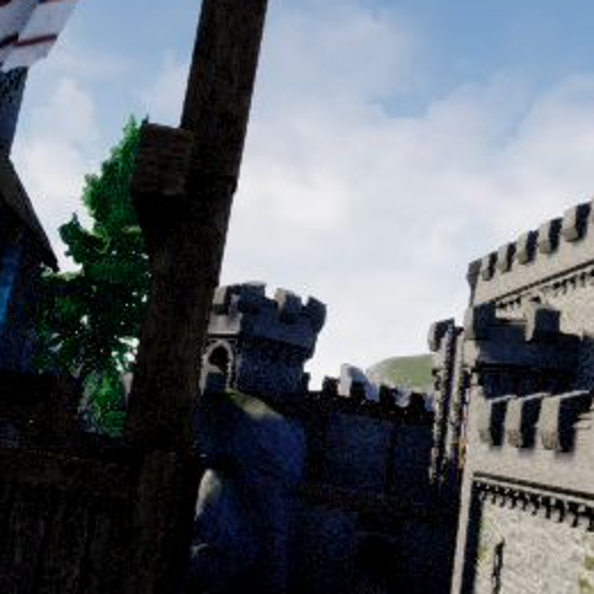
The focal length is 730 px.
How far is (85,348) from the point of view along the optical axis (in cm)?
2529

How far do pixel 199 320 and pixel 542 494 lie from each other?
2815 cm

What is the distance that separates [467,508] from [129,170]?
22124 millimetres

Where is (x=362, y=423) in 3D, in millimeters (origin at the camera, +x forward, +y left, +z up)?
(50638, -4017, -8586)

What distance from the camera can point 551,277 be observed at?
46.3 metres

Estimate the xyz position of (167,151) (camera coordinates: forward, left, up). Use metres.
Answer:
(3.44, 0.63, 0.69)

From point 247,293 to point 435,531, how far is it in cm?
1756

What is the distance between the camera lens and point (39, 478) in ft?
11.0

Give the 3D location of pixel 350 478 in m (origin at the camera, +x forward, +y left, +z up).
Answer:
(49.94, -3.23, -12.15)

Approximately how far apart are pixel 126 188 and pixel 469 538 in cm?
2245

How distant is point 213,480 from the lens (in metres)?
40.1

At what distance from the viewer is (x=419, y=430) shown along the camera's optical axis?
51125 mm

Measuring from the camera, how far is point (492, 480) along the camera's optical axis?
33830 mm

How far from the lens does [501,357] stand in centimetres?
4312

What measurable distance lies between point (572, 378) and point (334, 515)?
1484cm

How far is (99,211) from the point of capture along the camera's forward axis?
26984 mm

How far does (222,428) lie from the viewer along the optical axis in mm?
43227
